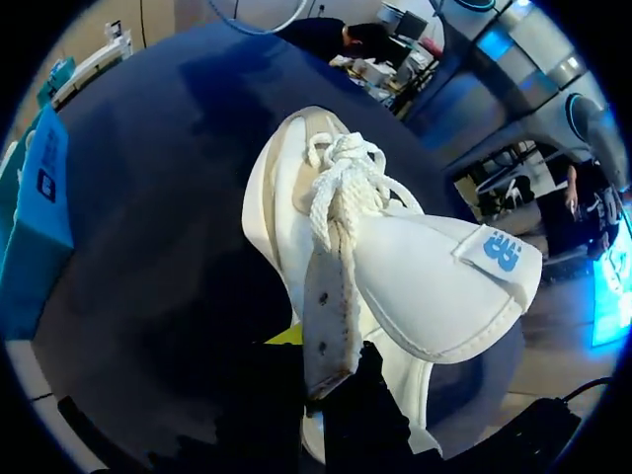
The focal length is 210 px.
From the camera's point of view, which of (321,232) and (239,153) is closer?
(321,232)

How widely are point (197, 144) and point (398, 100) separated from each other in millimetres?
1264

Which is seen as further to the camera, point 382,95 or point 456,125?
point 382,95

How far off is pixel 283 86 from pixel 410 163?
28.9 cm

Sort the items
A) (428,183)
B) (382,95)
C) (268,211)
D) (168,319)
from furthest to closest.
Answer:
(382,95) > (428,183) > (168,319) > (268,211)

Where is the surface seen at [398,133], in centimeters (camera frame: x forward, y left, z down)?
(36.7, -17.6, -22.5)

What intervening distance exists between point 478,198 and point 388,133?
211.0cm

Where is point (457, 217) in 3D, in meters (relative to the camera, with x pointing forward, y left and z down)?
(0.354, -0.295, -0.050)

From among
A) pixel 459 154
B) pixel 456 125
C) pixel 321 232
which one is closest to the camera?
pixel 321 232

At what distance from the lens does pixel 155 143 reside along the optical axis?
230 mm

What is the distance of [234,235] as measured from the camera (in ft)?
0.767

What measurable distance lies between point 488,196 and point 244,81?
2621 mm

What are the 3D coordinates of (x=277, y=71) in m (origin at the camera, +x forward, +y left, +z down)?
(0.335, 0.077, -0.368)

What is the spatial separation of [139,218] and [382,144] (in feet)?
1.344

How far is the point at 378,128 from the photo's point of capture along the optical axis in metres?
0.353

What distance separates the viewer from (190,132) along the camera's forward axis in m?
0.250

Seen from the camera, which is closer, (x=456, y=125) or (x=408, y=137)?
(x=408, y=137)

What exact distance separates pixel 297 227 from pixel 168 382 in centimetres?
24.9

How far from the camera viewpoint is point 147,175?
217 mm

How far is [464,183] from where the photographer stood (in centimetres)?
167.3

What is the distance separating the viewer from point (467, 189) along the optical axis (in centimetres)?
166.4

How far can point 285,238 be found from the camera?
0.371 ft

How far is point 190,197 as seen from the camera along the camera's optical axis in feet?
0.751
